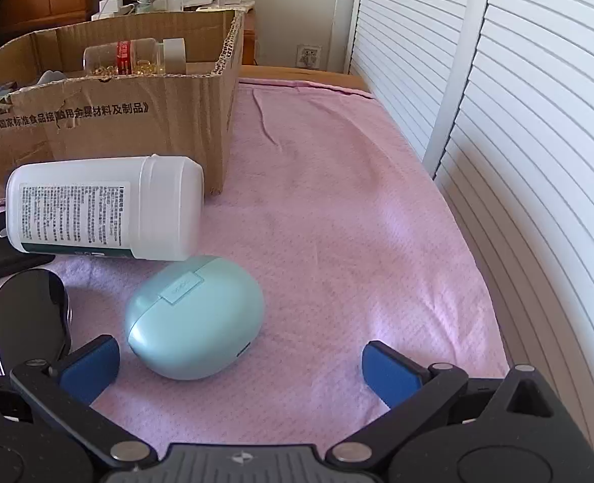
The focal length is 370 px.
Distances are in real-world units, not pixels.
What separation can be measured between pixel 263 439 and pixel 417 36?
2.679 ft

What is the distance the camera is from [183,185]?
0.457 feet

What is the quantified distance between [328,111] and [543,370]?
1.158 ft

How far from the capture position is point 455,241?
0.717ft

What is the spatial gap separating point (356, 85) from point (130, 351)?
1.216 ft

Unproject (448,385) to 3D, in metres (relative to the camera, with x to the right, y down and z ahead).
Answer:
(0.037, 0.033, 0.079)

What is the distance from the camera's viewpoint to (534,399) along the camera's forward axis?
2.85 inches

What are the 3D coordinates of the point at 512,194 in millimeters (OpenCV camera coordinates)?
(271, -59, 410)

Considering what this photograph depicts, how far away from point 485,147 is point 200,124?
1.402ft

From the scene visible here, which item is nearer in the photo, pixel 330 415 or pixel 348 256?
pixel 330 415

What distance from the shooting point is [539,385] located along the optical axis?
74mm

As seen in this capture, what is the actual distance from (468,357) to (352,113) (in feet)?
0.807

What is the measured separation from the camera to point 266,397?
13.7 centimetres

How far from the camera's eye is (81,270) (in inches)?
6.66

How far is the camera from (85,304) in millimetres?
155

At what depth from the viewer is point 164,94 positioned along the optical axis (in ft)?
0.540

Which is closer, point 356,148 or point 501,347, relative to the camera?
point 501,347

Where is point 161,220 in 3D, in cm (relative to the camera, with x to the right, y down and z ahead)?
(-5.2, -0.8, 13.9)

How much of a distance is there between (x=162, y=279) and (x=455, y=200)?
0.508 m

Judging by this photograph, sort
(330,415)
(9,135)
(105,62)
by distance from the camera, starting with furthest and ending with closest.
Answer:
(105,62)
(9,135)
(330,415)

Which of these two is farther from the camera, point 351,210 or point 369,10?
point 369,10

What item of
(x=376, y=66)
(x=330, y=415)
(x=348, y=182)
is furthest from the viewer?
(x=376, y=66)

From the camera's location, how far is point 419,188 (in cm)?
25.3
